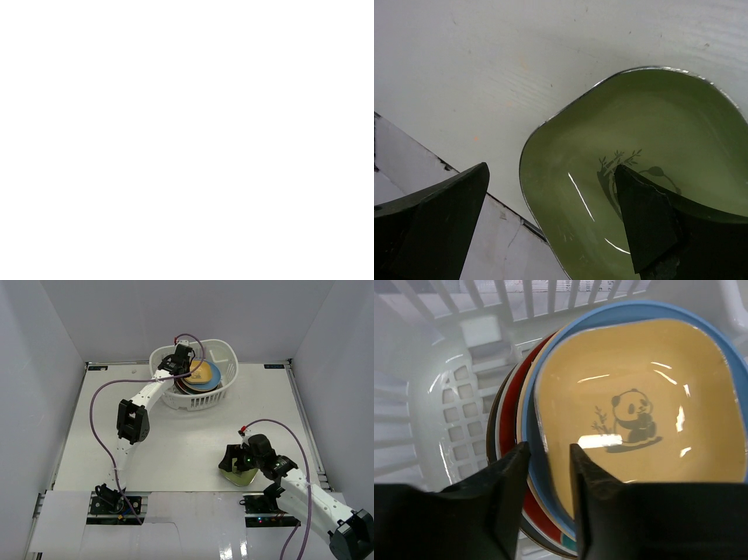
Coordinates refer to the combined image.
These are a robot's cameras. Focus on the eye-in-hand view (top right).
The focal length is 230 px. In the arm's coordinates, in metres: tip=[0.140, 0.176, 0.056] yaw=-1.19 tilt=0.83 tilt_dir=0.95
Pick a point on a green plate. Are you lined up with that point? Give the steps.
Green plate: at (654, 129)
Where the gripper would land, going straight down: (575, 156)
Error right in the image ≈ 0.056 m
Error up in the image ≈ 0.026 m
Image right, in the arm's axes = (cos(yaw), sin(yaw)) = (cos(-1.19), sin(-1.19)) = (0.372, -0.928)
Image up, in the arm's axes = (-sin(yaw), cos(yaw)) = (0.928, 0.372)
Move = error right × image right + error up × image up = 0.056 × (0.372, -0.928) + 0.026 × (0.928, 0.372) = (0.045, -0.042) m
Target = tip + move = (0.140, 0.176) + (0.045, -0.042) = (0.185, 0.134) m
Distance to move = √(0.045² + (-0.042)²) = 0.062 m
Lined up (within 0.02 m)? 0.062 ≥ 0.02, so no
